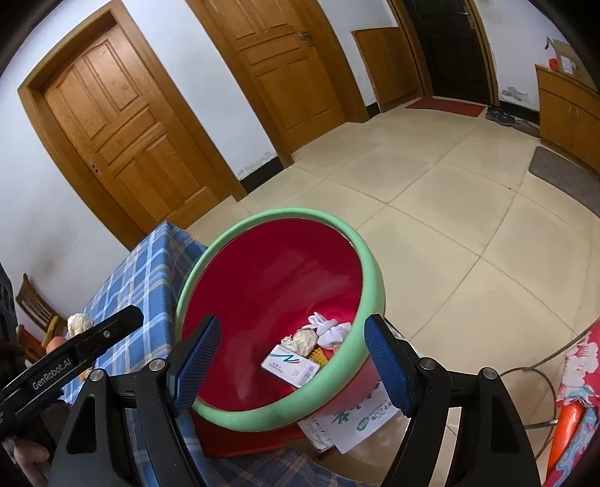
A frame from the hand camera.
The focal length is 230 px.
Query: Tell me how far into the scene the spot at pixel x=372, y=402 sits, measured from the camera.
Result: about 11.9 in
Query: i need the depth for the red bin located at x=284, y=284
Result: about 14.4 in
